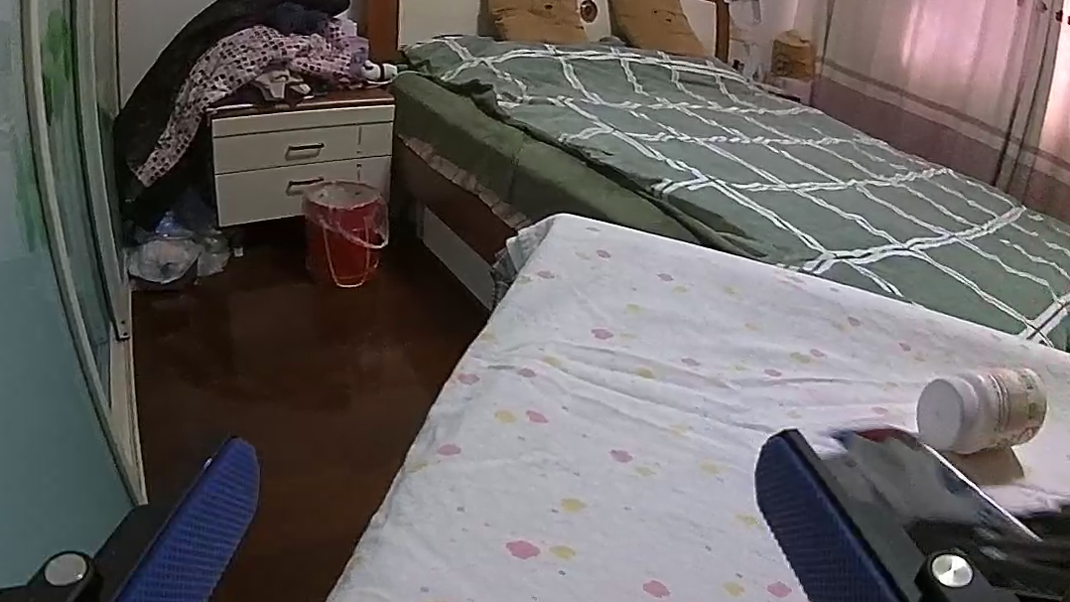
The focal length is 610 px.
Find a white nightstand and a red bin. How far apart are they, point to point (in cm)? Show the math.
White nightstand: pixel (268, 153), depth: about 173.2 cm
Red bin: pixel (345, 216), depth: about 174.1 cm
Offset in the image plane: about 31.7 cm
Depth offset = 174.1 - 173.2 = 0.9 cm
Straight-line distance = sqrt(offset in the image plane^2 + depth offset^2) = sqrt(31.7^2 + 0.9^2) = 31.7 cm
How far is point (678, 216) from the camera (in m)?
1.10
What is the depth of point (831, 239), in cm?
102.5
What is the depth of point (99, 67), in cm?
136.2
